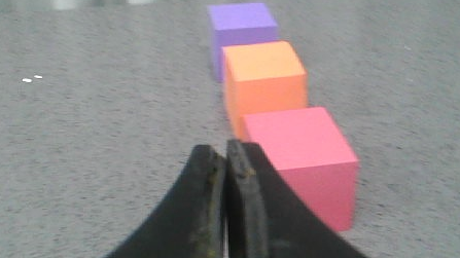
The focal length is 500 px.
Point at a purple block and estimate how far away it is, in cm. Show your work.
Pixel: (238, 23)
Edge pixels: (211, 43), (277, 39)
Span in the image = √((277 − 211)² + (43 − 39)²) = 66 px
Real span ≈ 6.5 cm
Depth = focal length × real span / span in the image = 500 × 6.5 / 66 = 49.2 cm
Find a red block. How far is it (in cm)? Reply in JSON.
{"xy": [304, 144], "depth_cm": 32.5}
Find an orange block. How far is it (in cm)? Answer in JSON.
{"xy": [266, 80], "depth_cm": 39.6}
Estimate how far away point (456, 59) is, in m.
0.541
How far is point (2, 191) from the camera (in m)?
0.375
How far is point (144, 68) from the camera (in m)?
0.530
